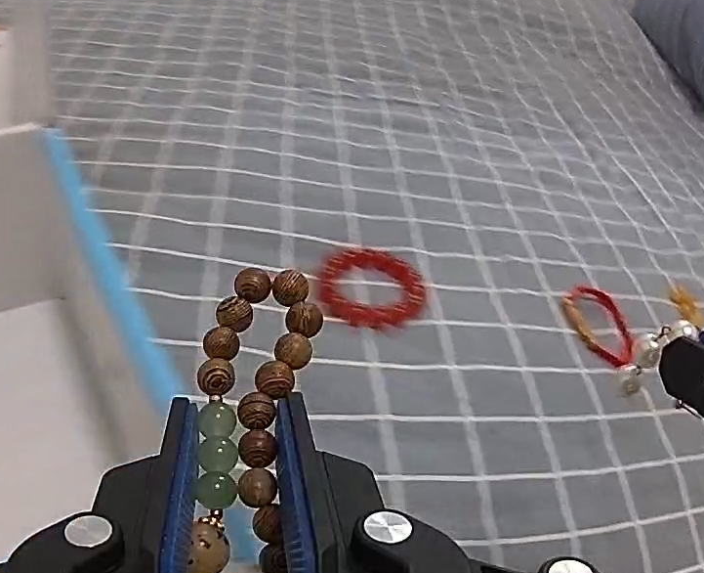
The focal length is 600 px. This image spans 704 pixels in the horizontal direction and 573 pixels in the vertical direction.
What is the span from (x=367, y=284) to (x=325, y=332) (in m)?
0.056

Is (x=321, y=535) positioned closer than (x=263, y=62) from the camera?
Yes

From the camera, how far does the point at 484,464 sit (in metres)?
0.316

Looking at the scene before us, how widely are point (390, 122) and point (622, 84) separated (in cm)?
51.1

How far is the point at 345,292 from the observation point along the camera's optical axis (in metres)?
0.391

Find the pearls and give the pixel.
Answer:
(642, 352)

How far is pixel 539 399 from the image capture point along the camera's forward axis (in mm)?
355

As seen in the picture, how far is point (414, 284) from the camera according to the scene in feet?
1.334

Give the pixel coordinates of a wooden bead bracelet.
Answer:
[272, 352]

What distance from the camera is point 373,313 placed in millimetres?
377

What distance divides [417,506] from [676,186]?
21.98 inches

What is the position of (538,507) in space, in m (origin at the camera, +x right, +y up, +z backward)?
(0.106, -0.119, -0.303)

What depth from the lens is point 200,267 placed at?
0.373 m

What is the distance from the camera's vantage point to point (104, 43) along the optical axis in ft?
1.997

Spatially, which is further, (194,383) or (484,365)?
(484,365)

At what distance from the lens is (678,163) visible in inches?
27.73

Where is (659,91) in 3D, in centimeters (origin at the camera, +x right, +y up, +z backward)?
(53.8, 31.8, -89.2)

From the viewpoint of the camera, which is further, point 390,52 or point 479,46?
point 479,46

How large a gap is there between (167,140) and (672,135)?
0.699 metres
